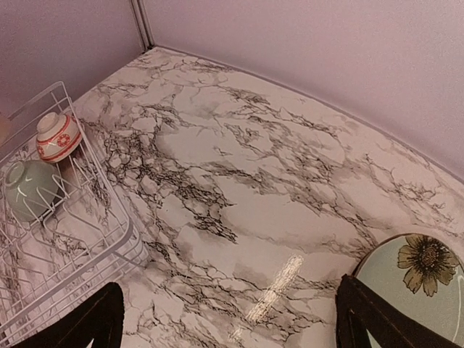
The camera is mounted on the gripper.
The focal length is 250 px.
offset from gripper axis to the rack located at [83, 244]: Left 21.7 cm, down 15.4 cm.
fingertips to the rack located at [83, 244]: 32.3 cm.
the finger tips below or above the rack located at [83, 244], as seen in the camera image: Below.
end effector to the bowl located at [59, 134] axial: 31.1 cm.
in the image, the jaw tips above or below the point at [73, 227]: Below.
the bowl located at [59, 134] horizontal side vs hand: Left.
